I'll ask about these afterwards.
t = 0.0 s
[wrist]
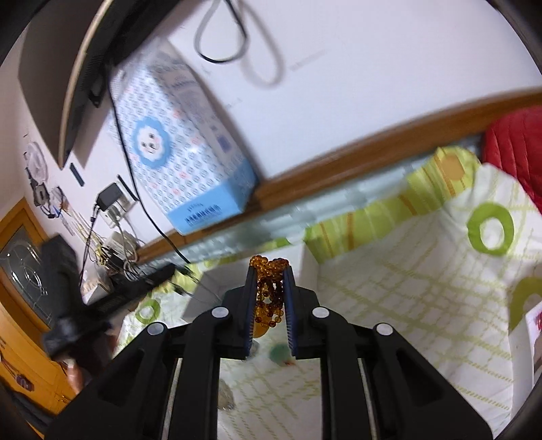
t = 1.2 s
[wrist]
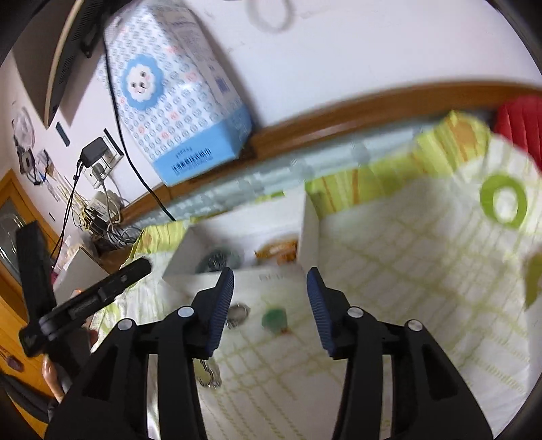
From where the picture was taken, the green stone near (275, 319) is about 17.5 centimeters away.
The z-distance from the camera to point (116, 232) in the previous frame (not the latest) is 52.5 centimeters.
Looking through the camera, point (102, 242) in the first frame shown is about 64.4 centimeters away.
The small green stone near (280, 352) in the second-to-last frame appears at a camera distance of 19.0 centimeters.
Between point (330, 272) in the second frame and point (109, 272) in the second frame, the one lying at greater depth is point (109, 272) in the second frame.
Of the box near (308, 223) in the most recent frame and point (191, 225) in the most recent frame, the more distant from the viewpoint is point (191, 225) in the most recent frame.
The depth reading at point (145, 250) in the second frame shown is 40.7 centimeters.
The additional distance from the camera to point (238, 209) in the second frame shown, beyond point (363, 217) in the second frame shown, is 4.7 centimeters.
